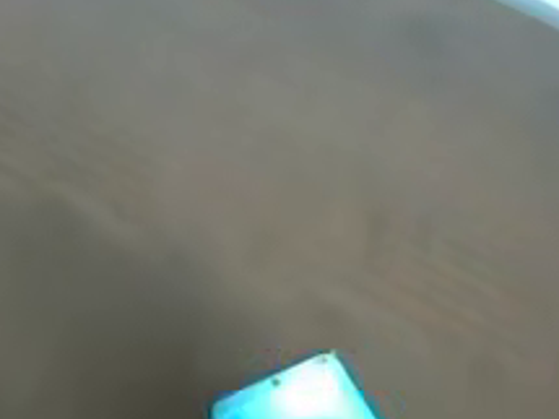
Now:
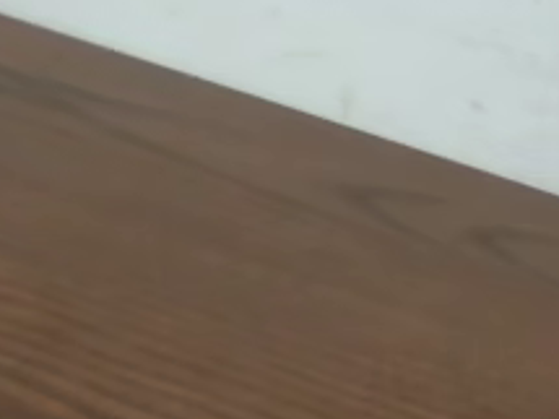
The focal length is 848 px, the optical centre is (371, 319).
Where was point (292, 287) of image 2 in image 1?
[225, 74]
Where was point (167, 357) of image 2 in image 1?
[105, 142]
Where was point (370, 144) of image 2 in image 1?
out of view
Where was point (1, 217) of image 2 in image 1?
out of view
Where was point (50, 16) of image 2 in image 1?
out of view
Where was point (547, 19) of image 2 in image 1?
out of view
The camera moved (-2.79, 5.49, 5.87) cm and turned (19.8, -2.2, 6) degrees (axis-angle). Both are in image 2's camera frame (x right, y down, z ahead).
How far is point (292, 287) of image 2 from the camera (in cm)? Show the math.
In image 1: (225, 74)
Lens distortion: small
Without the rotation = (225, 74) rotated by (-19.8, 2.2, -6) degrees = (254, 388)
Disparity in y = 388 - 287 = 101 px
Pixels from centre = 388 - 319 = 69 px
Depth = (focal length * move down - pixels from centre * move ahead) / disparity = (848 * 5.49 - 69 * 5.87) / 101 = (4655.52 - 405.03) / 101 = 4250.49 / 101 = 42.1 cm
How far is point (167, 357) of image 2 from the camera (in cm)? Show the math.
In image 1: (105, 142)
Lens distortion: small
Without the rotation = (105, 142) rotated by (-19.8, 2.2, -6) degrees = (141, 465)
Disparity in y = 465 - 357 = 108 px
Pixels from centre = 465 - 319 = 146 px
Depth = (focal length * move down - pixels from centre * move ahead) / disparity = (848 * 5.49 - 146 * 5.87) / 108 = (4655.52 - 857.02) / 108 = 3798.5 / 108 = 35.2 cm
